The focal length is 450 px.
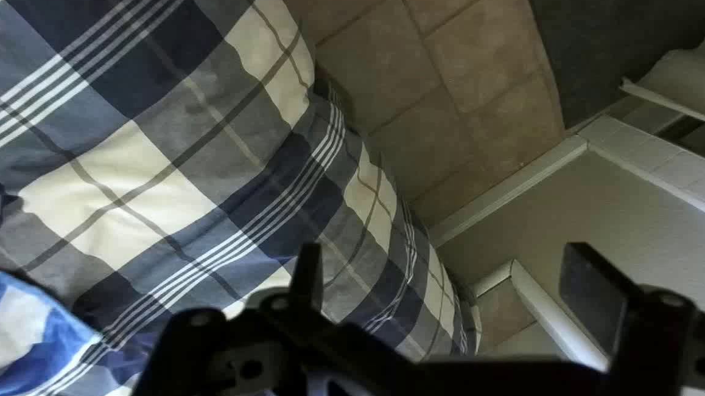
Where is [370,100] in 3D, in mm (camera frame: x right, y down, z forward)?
(54, -291, 1336)

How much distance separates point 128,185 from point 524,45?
1.251 meters

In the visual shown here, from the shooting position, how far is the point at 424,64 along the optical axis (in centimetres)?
132.8

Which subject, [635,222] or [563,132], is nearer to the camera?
[635,222]

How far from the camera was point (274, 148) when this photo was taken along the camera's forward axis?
60.9cm

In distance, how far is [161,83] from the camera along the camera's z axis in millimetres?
510

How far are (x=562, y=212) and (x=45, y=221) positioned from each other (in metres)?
1.279

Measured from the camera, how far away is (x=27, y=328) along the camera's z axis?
1.906 feet

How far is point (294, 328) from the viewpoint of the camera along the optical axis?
0.104 metres

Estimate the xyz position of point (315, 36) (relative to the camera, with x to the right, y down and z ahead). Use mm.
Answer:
(-101, -438, 1214)

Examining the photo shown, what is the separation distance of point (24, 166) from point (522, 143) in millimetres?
1419

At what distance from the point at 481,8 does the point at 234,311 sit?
110.4 centimetres

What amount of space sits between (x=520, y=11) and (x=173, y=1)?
112.6cm

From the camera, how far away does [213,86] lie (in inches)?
21.37

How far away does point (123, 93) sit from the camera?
1.630ft

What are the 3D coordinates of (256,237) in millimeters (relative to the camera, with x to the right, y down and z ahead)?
(-132, 55, 619)

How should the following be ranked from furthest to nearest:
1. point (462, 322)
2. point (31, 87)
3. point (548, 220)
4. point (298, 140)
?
point (548, 220), point (462, 322), point (298, 140), point (31, 87)

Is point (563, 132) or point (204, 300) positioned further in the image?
point (563, 132)

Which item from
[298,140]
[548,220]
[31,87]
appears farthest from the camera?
[548,220]

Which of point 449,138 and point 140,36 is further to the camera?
point 449,138

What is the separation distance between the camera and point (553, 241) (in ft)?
4.187

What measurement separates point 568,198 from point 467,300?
20.49 inches

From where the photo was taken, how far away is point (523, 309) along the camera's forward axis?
1.248 m
